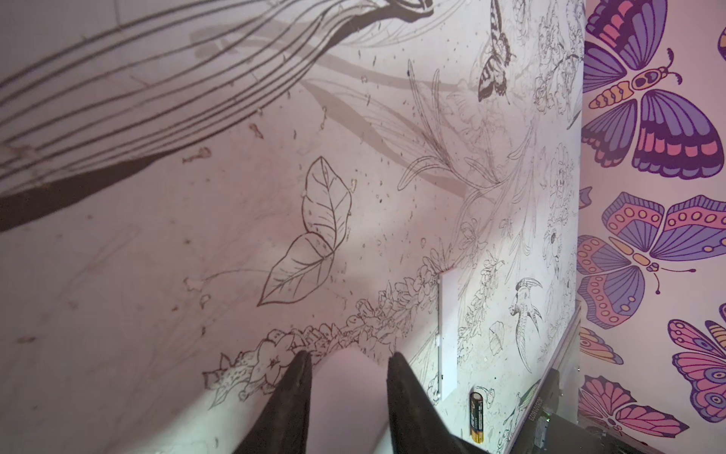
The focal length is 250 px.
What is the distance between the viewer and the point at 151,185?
8.0 cm

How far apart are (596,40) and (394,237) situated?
586mm

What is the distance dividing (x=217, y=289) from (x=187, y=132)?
0.172 feet

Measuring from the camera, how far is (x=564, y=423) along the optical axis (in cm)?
34.4

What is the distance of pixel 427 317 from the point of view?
7.23 inches

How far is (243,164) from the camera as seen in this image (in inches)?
3.81

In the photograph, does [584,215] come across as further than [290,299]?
Yes

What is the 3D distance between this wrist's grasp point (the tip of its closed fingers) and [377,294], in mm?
56

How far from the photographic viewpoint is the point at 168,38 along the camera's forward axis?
8.0 centimetres

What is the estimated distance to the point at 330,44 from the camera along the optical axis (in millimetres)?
117

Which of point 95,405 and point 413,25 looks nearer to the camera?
point 95,405

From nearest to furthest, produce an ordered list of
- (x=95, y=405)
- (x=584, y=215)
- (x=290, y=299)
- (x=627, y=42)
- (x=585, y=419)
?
(x=95, y=405)
(x=290, y=299)
(x=627, y=42)
(x=584, y=215)
(x=585, y=419)

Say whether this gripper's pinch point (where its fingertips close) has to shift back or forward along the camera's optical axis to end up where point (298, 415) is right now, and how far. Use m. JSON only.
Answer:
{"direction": "back", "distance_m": 0.030}

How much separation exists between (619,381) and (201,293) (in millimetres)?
816

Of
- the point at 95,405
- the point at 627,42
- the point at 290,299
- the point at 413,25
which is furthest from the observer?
the point at 627,42

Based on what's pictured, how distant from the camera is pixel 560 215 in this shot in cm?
40.4

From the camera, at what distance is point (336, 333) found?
0.13 meters

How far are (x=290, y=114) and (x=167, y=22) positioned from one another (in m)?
0.05

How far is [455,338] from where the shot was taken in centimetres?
20.7

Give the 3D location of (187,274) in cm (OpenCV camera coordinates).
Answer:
(-5.6, 1.7, 8.8)

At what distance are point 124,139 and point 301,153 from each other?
5.8 centimetres

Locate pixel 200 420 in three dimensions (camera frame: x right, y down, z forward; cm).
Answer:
(-5.5, 6.8, 9.3)

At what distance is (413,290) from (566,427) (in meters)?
0.37

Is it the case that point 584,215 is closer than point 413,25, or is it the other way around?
point 413,25

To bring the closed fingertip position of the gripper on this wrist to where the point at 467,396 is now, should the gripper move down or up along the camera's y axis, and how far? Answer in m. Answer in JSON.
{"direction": "down", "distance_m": 0.099}

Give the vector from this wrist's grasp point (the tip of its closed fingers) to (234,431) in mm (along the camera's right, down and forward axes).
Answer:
(-46, 27, 6)

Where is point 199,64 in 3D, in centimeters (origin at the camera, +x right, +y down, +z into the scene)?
(-5.1, -5.0, 8.6)
